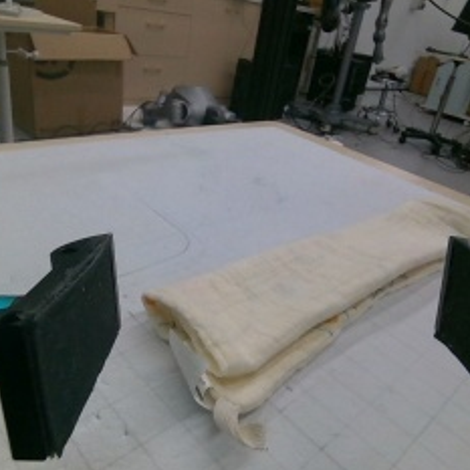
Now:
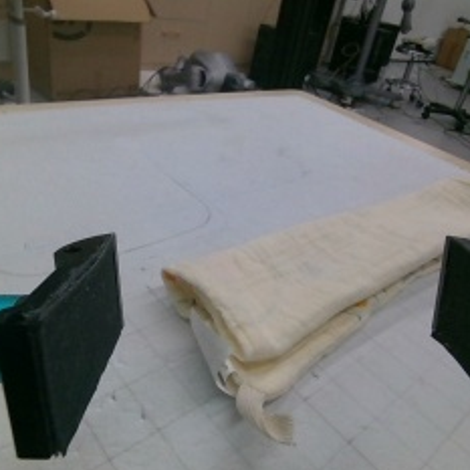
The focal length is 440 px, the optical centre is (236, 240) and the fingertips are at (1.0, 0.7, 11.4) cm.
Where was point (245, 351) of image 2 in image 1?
[221, 367]
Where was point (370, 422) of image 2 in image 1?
[341, 429]
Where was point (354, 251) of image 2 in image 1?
[325, 271]
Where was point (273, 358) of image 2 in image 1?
[248, 373]
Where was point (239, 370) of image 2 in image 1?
[215, 385]
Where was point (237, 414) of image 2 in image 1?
[214, 427]
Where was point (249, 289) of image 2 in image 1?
[225, 310]
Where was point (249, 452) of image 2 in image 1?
[226, 462]
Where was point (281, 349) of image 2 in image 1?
[256, 365]
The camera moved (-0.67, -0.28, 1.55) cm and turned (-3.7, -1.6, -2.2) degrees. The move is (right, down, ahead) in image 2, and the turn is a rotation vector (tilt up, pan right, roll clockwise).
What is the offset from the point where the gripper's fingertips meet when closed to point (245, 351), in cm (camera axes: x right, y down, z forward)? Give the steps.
Match in image 1: (221, 367)
Lens distortion: small
Corrected for the turn = (221, 367) rotated by (3.7, 1.6, 2.2) degrees = (229, 336)
Disparity in x = 229 - 245 = -16 px
Pixels from centre = 229 - 236 = -7 px
Depth = (focal length × move right - pixels from centre × move ahead) / disparity = (440 × (-0.67) - (-7) × 1.55) / (-16) = (-294.8 - (-10.85)) / (-16) = -283.95 / (-16) = 17.7 cm
Right of the camera = (x - centre x) × depth / focal length = (245 - 236) × 17.7 / 440 = 0.4 cm
Down from the camera = (y - centre y) × depth / focal length = (351 - 240) × 17.7 / 440 = 4.5 cm
Offset = (right, down, depth) - fingertips = (0.4, 4.5, 17.7) - (1.0, 0.7, 11.4) = (-0.6, 3.8, 6.3) cm
Between the fingers? no
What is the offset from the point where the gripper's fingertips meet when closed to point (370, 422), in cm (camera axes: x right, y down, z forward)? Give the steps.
Match in image 1: (341, 429)
Lens distortion: small
Corrected for the turn = (341, 429) rotated by (3.7, 1.6, 2.2) degrees = (345, 401)
Disparity in x = 345 - 370 = -25 px
Pixels from centre = 345 - 236 = 109 px
Depth = (focal length × move right - pixels from centre × move ahead) / disparity = (440 × (-0.67) - 109 × 1.55) / (-25) = (-294.8 - 168.95) / (-25) = -463.75 / (-25) = 18.6 cm
Right of the camera = (x - centre x) × depth / focal length = (370 - 236) × 18.6 / 440 = 5.7 cm
Down from the camera = (y - centre y) × depth / focal length = (422 - 240) × 18.6 / 440 = 7.7 cm
Offset = (right, down, depth) - fingertips = (5.7, 7.7, 18.6) - (1.0, 0.7, 11.4) = (4.7, 7.0, 7.2) cm
Between the fingers? no
